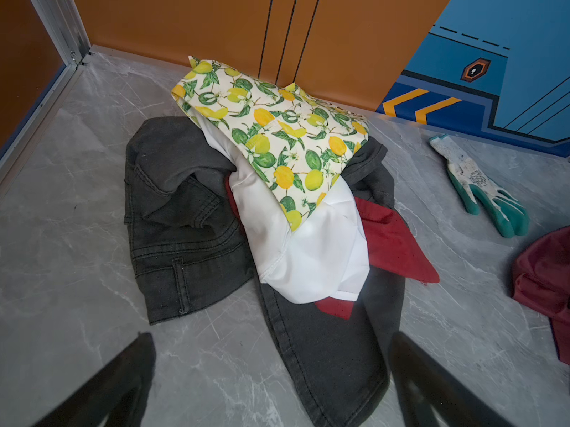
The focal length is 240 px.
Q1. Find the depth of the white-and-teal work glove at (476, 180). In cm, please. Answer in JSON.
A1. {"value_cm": 49.2}

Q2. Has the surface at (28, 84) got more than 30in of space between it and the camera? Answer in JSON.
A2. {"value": false}

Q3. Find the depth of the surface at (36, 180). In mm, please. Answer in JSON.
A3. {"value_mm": 285}

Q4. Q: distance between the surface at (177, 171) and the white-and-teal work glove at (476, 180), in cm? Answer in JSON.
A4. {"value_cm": 55.1}

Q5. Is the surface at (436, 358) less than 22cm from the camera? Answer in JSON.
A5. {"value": false}

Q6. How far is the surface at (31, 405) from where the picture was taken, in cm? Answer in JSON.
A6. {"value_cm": 20.6}

